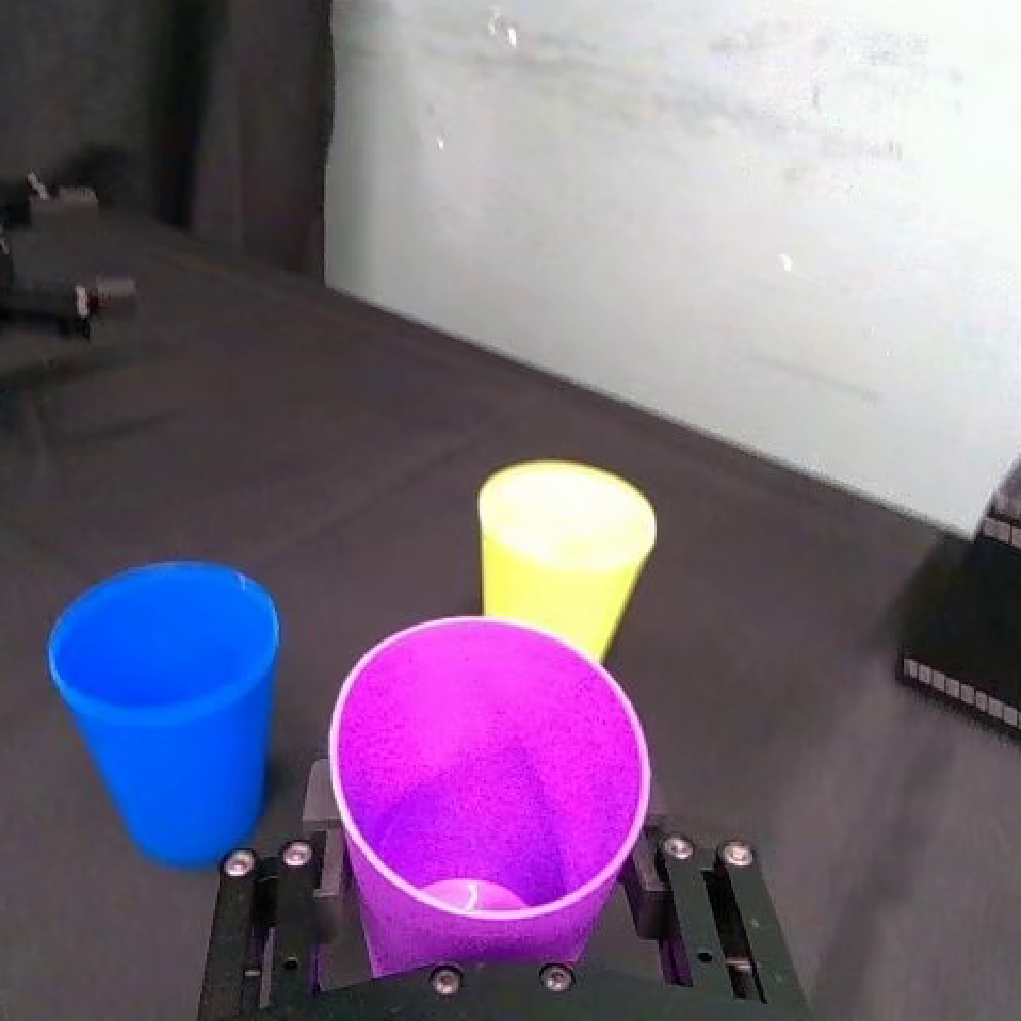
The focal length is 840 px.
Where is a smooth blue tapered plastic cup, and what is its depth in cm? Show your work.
Pixel: (165, 653)
Edges: (164, 563), (164, 862)
Size in the image = 862 - 563 = 299 px
Physical size ≈ 9.5 cm
Depth = focal length · physical size / size in the image = 840 · 9.5 / 299 = 26.7 cm
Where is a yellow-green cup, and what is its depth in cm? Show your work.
Pixel: (568, 531)
Edges: (479, 516), (636, 579)
Size in the image = √((636 - 479)² + (579 - 516)²) = 169 px
Physical size ≈ 5.9 cm
Depth = focal length · physical size / size in the image = 840 · 5.9 / 169 = 29.3 cm
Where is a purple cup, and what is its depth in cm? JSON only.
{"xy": [487, 749], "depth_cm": 18.7}
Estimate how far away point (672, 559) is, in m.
0.423
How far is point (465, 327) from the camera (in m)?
0.983
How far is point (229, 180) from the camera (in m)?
0.940
